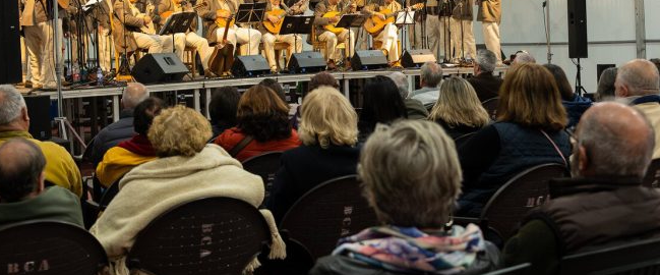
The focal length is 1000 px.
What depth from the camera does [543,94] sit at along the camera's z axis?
378cm

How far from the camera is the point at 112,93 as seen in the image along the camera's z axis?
34.7 feet

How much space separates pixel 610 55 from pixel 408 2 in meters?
4.76

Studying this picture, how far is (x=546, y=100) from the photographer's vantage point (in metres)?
3.80

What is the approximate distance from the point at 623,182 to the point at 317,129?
1.66 meters

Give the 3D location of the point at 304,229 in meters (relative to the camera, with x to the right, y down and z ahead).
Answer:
(-0.09, 0.34, 3.65)

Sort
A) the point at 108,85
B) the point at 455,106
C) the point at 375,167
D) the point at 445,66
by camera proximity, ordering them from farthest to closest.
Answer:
the point at 445,66
the point at 108,85
the point at 455,106
the point at 375,167

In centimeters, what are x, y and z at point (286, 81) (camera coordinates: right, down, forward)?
(-55, -71, 1280)

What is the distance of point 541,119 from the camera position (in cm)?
382

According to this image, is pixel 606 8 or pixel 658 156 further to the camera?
pixel 606 8

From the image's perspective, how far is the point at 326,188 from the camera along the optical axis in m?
3.62

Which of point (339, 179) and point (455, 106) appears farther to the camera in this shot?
point (455, 106)

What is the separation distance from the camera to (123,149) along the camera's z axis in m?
4.21

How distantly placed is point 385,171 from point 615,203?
0.64 metres

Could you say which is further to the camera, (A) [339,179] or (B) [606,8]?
(B) [606,8]

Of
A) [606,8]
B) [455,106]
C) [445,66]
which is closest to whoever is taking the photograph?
[455,106]

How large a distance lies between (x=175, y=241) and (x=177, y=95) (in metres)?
9.31

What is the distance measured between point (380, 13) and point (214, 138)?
9642 mm

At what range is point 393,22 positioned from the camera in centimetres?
1467

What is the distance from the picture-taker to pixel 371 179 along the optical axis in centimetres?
197

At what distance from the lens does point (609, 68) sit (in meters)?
7.06

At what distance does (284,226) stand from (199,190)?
460mm

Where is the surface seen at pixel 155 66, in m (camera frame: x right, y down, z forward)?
(-1.92, -0.78, 11.15)
